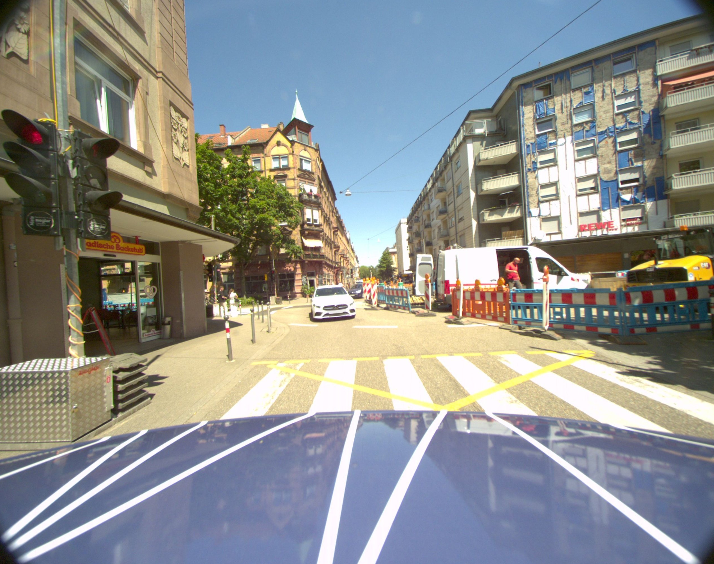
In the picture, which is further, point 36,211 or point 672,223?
point 672,223

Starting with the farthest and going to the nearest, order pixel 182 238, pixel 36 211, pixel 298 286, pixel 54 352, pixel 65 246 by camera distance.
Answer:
pixel 298 286 → pixel 182 238 → pixel 54 352 → pixel 65 246 → pixel 36 211

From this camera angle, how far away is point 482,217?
78.0ft

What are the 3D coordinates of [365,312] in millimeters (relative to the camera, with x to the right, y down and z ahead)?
(455, 1582, 13172)

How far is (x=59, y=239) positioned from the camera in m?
2.49

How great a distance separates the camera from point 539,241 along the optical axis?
2092 cm

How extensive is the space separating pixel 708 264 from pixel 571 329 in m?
4.04

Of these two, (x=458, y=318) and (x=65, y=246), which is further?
(x=458, y=318)

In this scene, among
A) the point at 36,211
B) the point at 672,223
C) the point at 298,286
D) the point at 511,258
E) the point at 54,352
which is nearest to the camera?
the point at 36,211

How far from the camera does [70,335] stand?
455 centimetres

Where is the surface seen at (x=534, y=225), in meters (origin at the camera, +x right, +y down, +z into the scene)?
(14.67, -4.63, 21.08)

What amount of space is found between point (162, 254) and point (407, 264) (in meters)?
69.2

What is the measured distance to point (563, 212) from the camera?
795 inches

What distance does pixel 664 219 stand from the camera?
1767cm

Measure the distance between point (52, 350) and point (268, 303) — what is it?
21.6m

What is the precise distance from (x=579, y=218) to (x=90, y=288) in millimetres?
29988

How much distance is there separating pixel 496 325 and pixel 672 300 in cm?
328

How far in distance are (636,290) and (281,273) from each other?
28.2 m

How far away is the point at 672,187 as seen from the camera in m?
17.5

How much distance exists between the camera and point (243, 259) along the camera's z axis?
25.3 m

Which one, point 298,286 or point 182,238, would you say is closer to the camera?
point 182,238

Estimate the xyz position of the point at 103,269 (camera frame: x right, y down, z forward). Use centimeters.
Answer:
(-1069, -51, 1081)

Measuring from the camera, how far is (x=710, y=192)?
1685 cm
